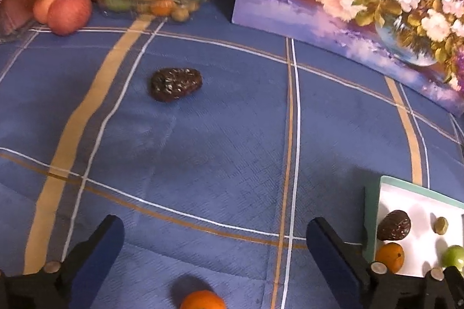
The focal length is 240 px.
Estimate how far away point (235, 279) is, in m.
0.18
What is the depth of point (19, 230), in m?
0.16
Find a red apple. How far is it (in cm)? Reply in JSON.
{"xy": [69, 11], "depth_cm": 25.7}
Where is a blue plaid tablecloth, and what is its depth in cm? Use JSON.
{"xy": [228, 129], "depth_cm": 23.8}
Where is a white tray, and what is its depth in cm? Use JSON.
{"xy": [373, 206], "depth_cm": 19.6}
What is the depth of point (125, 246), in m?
0.18
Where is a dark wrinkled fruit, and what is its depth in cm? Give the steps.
Location: (175, 83)
Edges: (148, 84), (201, 86)
Apparent span = √((201 - 148)² + (86 - 84)²) = 53 px
Real span ≈ 5.5 cm
Depth = focal length · real span / apparent span = 240 · 5.5 / 53 = 24.9 cm
